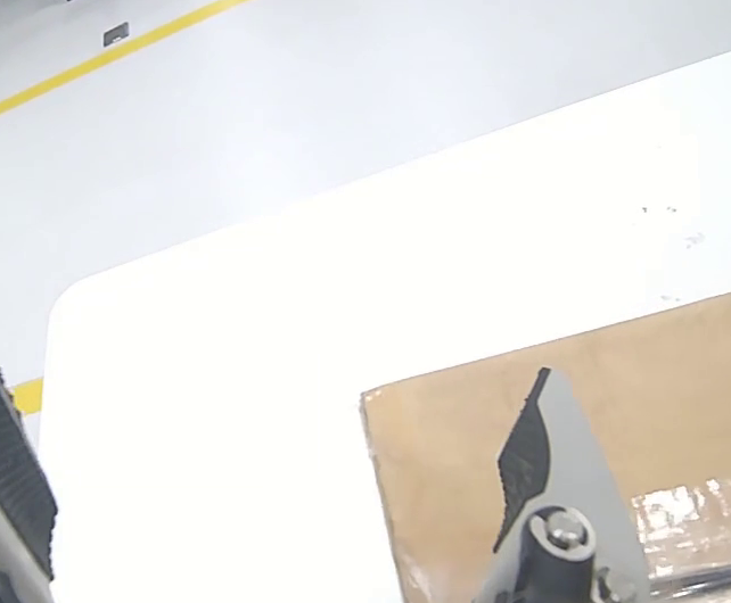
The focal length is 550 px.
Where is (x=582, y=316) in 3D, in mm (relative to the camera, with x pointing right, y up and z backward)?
(176, -14, -484)

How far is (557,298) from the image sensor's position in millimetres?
497

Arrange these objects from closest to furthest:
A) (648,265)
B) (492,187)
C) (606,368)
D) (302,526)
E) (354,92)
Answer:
(606,368), (302,526), (648,265), (492,187), (354,92)

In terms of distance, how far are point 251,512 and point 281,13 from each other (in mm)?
1959

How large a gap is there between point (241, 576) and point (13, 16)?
3.077 meters

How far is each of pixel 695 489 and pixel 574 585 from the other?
0.700 feet

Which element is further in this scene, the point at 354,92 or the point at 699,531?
the point at 354,92

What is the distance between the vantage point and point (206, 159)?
63.99 inches

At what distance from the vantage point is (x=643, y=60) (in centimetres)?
151.6

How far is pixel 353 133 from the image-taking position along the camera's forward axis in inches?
61.78

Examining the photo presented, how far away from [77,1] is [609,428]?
2.928m

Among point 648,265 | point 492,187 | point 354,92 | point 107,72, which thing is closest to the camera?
point 648,265

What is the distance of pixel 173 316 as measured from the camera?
1.833 feet

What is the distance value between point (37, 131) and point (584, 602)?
2.324 metres

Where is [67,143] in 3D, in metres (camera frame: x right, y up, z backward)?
(-1.049, 0.572, -1.819)

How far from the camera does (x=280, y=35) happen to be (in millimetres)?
1893

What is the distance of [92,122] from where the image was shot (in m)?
1.853

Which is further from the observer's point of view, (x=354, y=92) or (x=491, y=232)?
(x=354, y=92)

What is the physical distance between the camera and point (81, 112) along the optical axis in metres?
1.904

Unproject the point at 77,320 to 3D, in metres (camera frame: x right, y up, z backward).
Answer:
(-0.328, -0.019, -0.581)

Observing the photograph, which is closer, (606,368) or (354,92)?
(606,368)

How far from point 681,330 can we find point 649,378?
30 millimetres

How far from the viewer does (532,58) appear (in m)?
1.597
